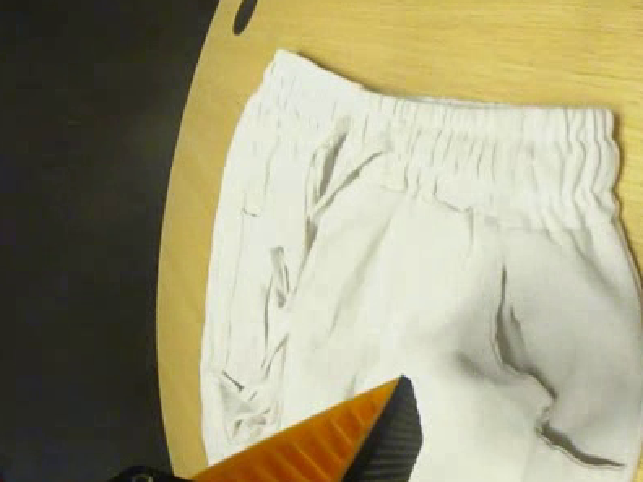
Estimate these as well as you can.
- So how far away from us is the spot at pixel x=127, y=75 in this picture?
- 58.5 centimeters
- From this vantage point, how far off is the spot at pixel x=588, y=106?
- 15.3 centimeters
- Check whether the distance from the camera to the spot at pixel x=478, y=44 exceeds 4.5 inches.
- yes
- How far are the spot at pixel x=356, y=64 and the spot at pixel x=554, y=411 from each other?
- 23.3 centimeters
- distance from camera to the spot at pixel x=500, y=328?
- 17.9 centimeters
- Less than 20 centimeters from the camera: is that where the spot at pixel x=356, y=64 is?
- no
